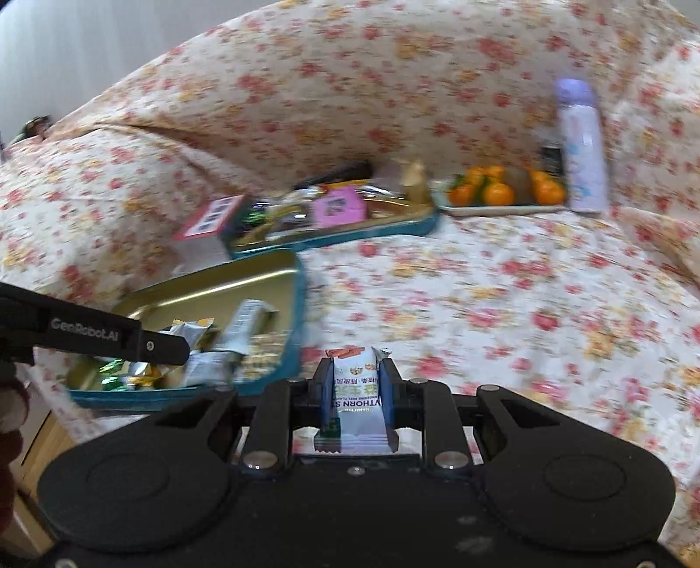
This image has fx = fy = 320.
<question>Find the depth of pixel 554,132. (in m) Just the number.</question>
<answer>0.417</answer>
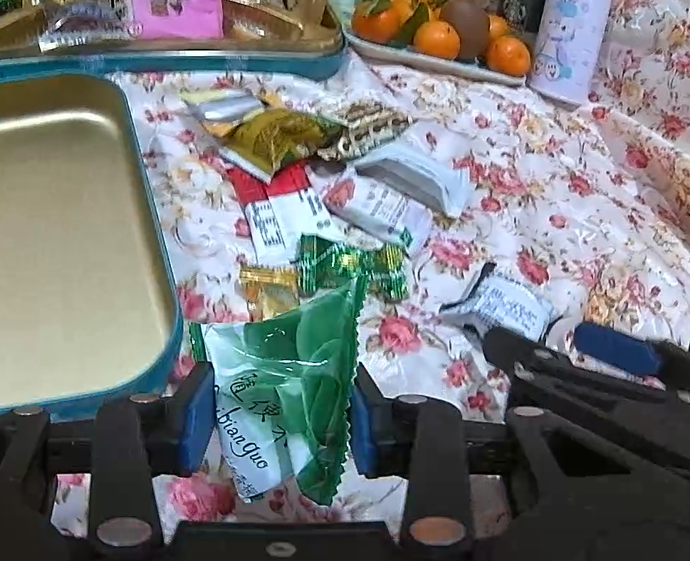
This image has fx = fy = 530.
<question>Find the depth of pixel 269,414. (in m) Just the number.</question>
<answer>0.137</answer>
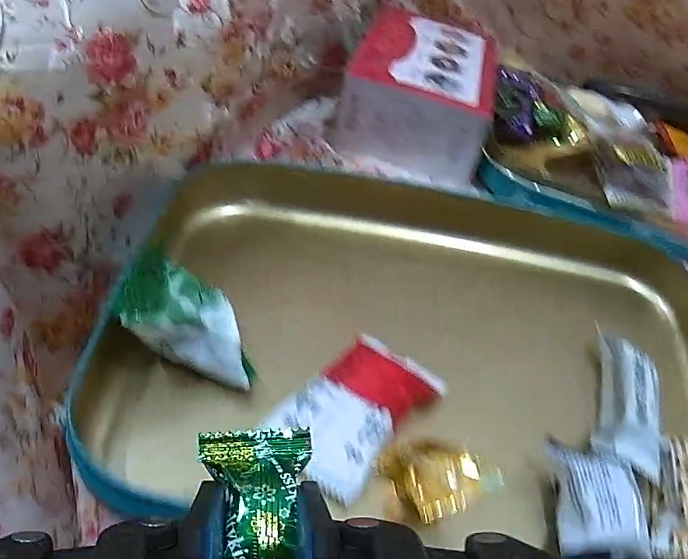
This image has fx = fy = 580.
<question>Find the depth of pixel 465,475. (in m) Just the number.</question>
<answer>0.200</answer>
